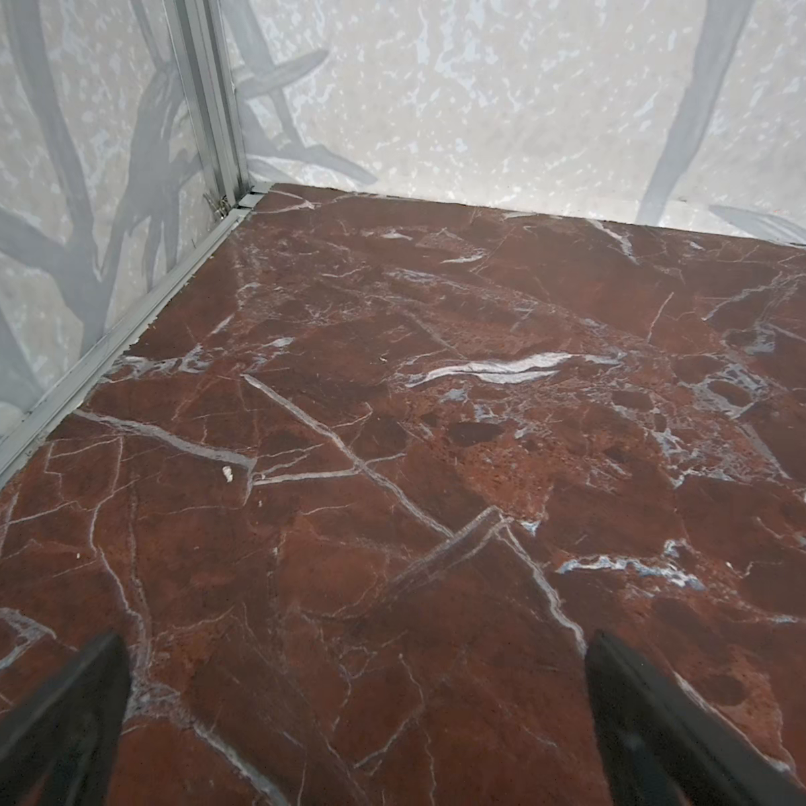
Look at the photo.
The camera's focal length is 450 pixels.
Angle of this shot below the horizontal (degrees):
47°
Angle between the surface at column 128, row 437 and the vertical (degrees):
90°
